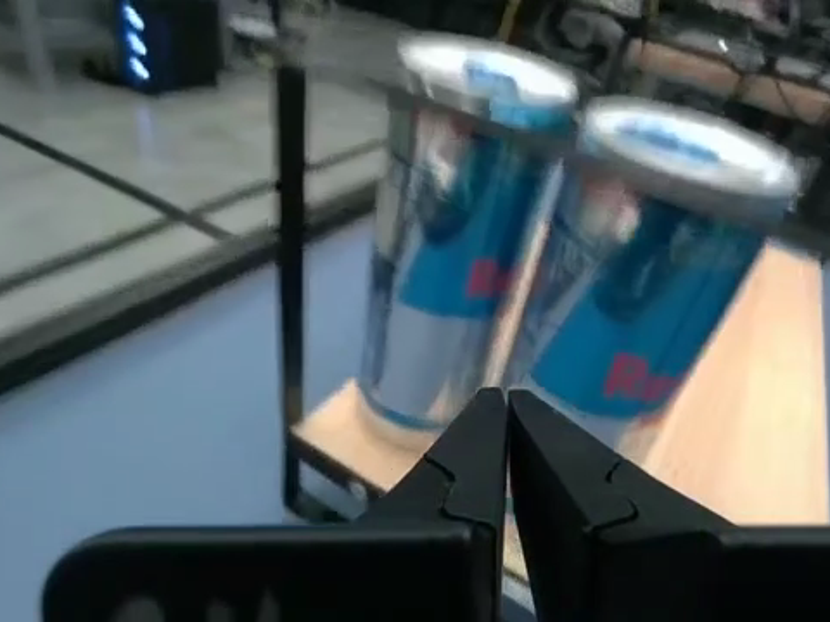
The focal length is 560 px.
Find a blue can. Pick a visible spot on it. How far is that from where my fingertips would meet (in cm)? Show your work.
Where the fingertips would meet: at (504, 413), depth ≈ 11.0 cm
Blue can: at (638, 273), depth ≈ 14.3 cm
Forward = object depth − fingertip depth = 14.3 − 11.0 = 3.3 cm
Right of the fingertips ≈ 3.7 cm
Down from the fingertips ≈ -3.0 cm
Distance = √(forward² + right² + down²) = √(3.3² + 3.7² + (-3.0)²) = 5.8 cm
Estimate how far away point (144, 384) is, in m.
0.272
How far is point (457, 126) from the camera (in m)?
0.150
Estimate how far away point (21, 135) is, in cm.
221.6
